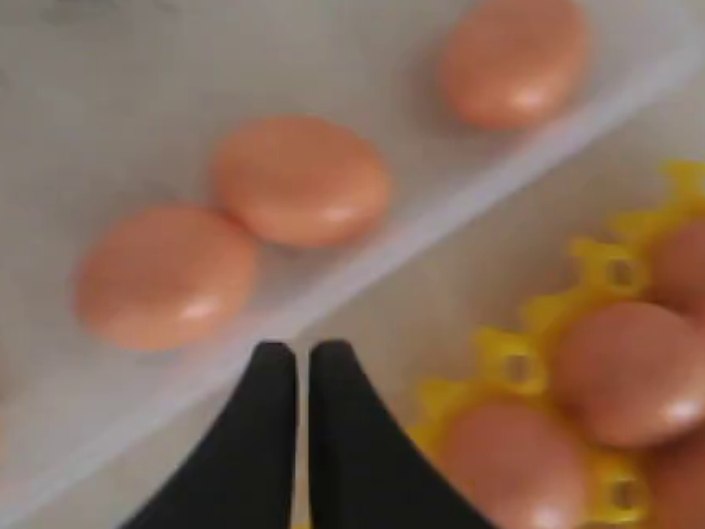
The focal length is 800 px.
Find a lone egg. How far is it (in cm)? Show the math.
Pixel: (514, 54)
Opposite edges: (439, 58), (588, 58)
Size in pixels = 588 - 439 = 149 px
Physical size ≈ 5.0 cm
Distance = focal length × physical size / size in pixels = 800 × 5.0 / 149 = 26.8 cm
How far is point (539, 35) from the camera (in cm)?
26.8
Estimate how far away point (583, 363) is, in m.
0.253
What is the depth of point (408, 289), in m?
0.292
